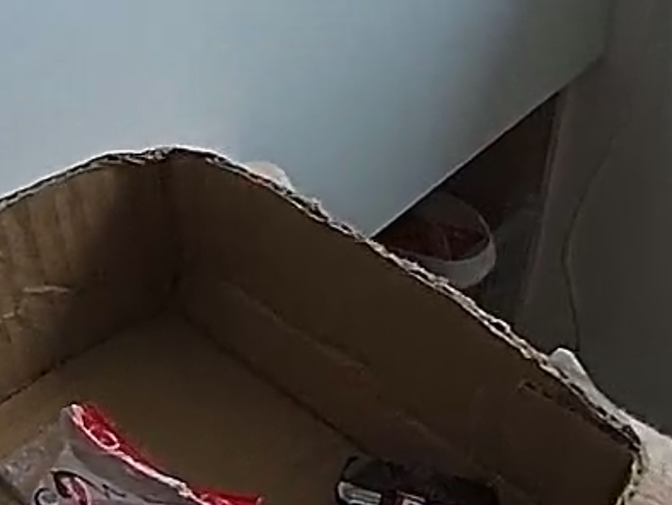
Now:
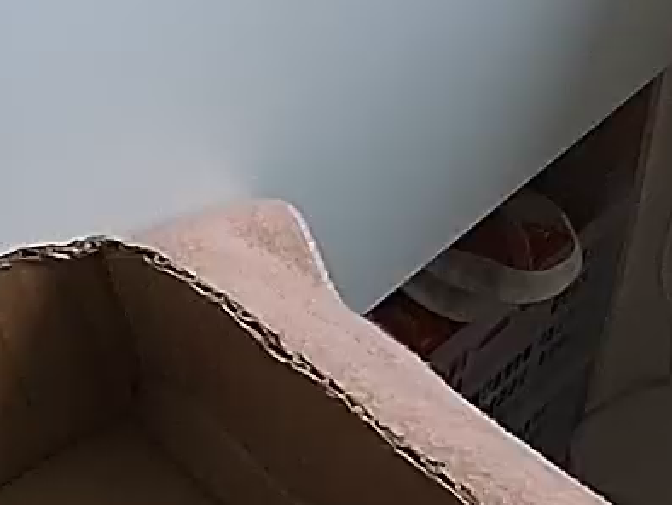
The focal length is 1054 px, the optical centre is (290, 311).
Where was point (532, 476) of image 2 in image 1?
hidden
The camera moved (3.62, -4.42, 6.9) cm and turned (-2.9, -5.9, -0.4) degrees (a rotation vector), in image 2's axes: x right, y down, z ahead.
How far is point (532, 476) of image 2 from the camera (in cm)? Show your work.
Same point in image 1: hidden, so can't triangulate
Depth ~ 24.8 cm
